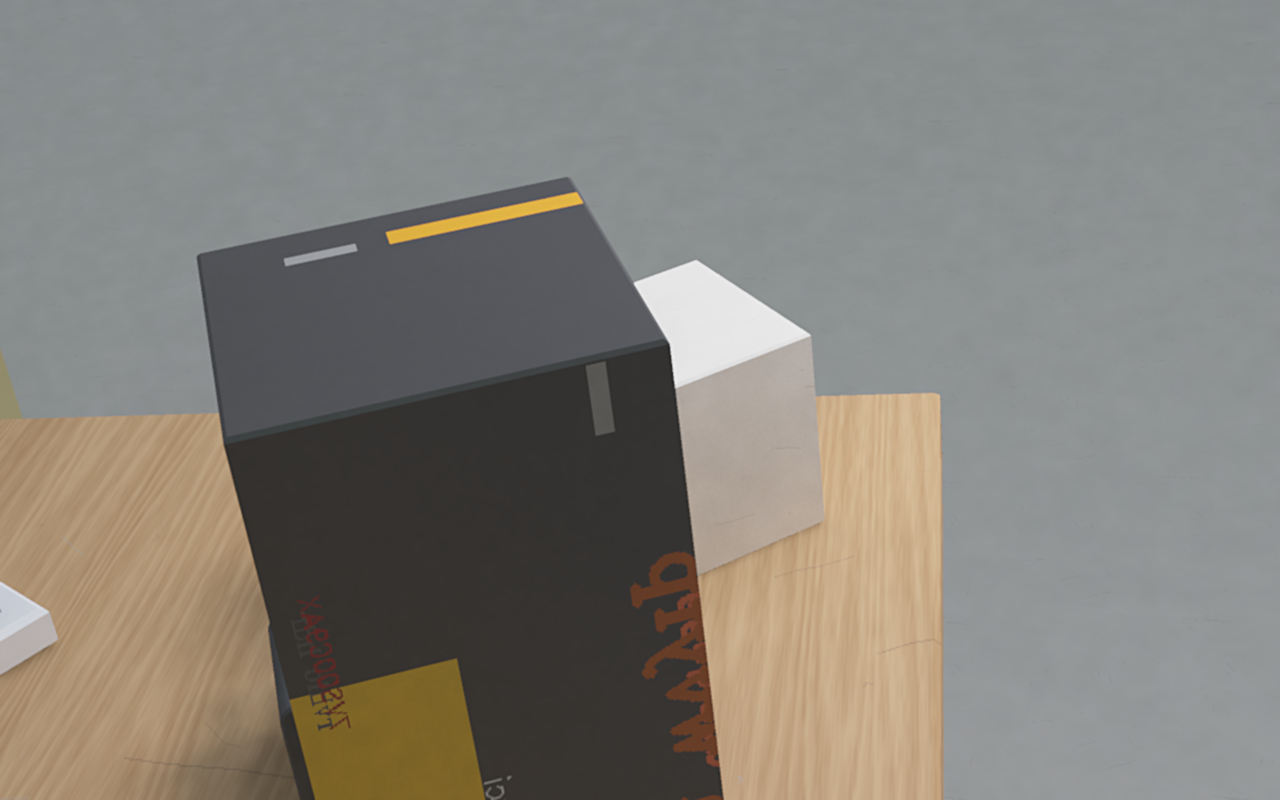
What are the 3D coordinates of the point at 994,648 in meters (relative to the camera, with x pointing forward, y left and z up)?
(1.935, -0.354, -0.248)

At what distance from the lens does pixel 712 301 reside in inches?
22.34

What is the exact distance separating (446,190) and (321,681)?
2.77 m

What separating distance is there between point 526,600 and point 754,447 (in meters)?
0.23

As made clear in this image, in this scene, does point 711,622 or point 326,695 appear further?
point 711,622

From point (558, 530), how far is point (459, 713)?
0.04 metres

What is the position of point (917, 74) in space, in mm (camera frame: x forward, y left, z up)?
(3258, -467, 548)

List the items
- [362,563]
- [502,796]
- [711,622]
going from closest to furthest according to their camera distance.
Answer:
[362,563], [502,796], [711,622]

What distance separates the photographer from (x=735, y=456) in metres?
0.55

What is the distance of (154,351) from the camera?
2695mm

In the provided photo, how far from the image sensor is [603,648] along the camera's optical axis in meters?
0.34

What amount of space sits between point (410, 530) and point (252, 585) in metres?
0.28

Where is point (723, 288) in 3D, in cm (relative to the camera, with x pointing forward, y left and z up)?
(57.4, -2.5, 3.3)

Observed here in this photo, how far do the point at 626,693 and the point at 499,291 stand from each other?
0.247 feet

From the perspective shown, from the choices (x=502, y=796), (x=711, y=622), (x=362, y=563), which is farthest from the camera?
(x=711, y=622)

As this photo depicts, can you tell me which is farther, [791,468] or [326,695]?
[791,468]

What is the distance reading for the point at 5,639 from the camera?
55.2cm

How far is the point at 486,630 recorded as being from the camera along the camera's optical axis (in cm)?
33.2

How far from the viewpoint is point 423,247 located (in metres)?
0.35

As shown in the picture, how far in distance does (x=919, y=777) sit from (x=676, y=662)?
6.06 inches

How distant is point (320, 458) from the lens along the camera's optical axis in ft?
1.01

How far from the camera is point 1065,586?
6.590 ft

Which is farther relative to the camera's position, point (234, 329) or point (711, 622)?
point (711, 622)
